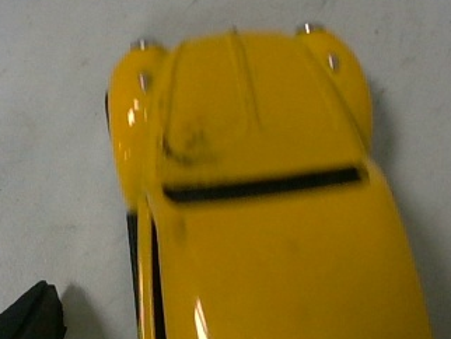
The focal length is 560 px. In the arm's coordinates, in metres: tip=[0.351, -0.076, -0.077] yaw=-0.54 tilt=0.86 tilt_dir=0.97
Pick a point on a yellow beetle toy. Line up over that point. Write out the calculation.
Yellow beetle toy: pixel (272, 257)
Where the gripper would land: (258, 290)
Error right in the image ≈ -0.002 m
Error up in the image ≈ 0.003 m
Image right, in the arm's axes = (cos(yaw), sin(yaw)) = (cos(-0.54), sin(-0.54)) = (0.858, -0.514)
Image up, in the arm's axes = (-sin(yaw), cos(yaw)) = (0.514, 0.858)
Move = error right × image right + error up × image up = -0.002 × (0.858, -0.514) + 0.003 × (0.514, 0.858) = (0.000, 0.004) m
Target = tip + move = (0.351, -0.076) + (0.000, 0.004) = (0.351, -0.072) m
Distance to move = √(0.000² + 0.004²) = 0.004 m
Lined up to begin with (within 0.02 m)? 0.004 < 0.02, so yes
